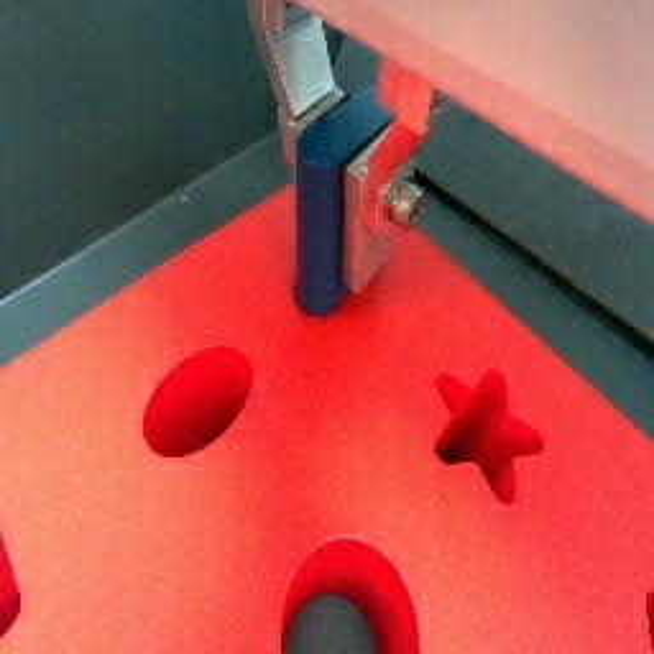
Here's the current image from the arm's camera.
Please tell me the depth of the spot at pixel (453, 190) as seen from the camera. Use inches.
10.4

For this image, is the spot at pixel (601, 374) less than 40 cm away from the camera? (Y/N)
Y

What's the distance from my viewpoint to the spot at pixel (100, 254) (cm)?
22.0

